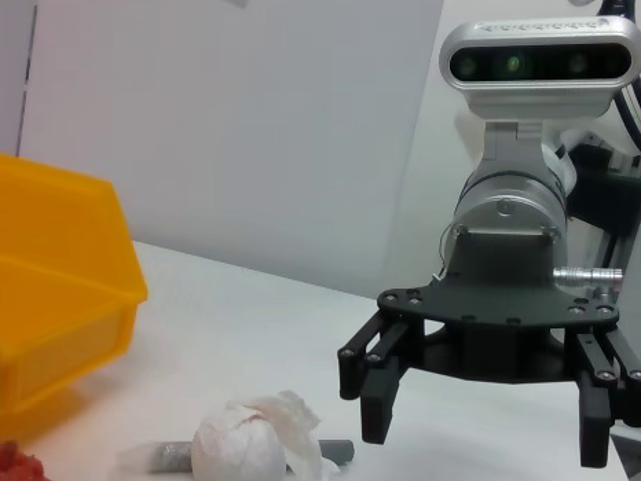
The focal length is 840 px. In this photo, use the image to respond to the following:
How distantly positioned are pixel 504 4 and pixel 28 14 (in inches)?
77.91

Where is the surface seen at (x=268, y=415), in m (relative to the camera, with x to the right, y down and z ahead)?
(-0.025, 0.085, 0.403)

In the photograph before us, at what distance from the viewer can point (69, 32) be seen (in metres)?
0.87

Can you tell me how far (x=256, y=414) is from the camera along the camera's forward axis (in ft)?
1.32

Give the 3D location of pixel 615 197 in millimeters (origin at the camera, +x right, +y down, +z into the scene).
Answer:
(697, -102, 1993)

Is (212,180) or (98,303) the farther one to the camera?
(212,180)

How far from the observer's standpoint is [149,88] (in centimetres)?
87.0

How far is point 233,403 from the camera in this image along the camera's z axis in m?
0.42

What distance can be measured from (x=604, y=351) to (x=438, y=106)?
234.7 centimetres

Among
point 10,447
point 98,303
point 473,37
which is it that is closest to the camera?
point 10,447

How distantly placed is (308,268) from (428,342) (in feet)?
1.60

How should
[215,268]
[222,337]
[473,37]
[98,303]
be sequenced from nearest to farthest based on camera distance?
[473,37]
[98,303]
[222,337]
[215,268]

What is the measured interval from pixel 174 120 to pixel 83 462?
1.680 ft

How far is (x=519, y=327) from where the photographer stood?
36.7cm

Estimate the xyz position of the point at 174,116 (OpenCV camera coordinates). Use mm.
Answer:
(-152, -129, 872)

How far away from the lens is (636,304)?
2.00m

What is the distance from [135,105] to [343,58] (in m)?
0.22

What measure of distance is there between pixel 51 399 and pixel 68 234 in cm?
9.7

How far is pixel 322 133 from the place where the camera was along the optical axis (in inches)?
33.83

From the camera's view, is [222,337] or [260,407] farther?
[222,337]

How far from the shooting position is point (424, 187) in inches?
106.70

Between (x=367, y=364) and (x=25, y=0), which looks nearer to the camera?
(x=367, y=364)

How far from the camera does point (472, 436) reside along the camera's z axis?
55.4 centimetres
